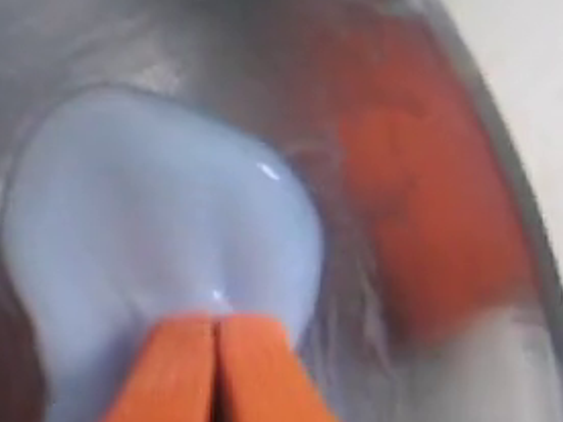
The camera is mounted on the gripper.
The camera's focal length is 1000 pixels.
Prompt: camera to pixel <64, 314> distance pls
Response: about 119 mm

Prompt: How far off is pixel <311, 345> from whoever took this picture?
Response: about 132 mm

Prompt: Pixel <447, 359> and pixel <162, 151>: which is further from the camera?
Response: pixel <447, 359>

Prompt: Has pixel <258, 149> got more than 200 mm of space between it and the camera?
Response: nope

Prompt: Estimate the true distance between pixel <137, 125> and pixel <162, 151>.
Response: about 4 mm

Prompt: Need depth of pixel <339, 290> from the camera.
Response: about 132 mm

Prompt: Estimate the camera's range to pixel <137, 125>.
Response: about 118 mm

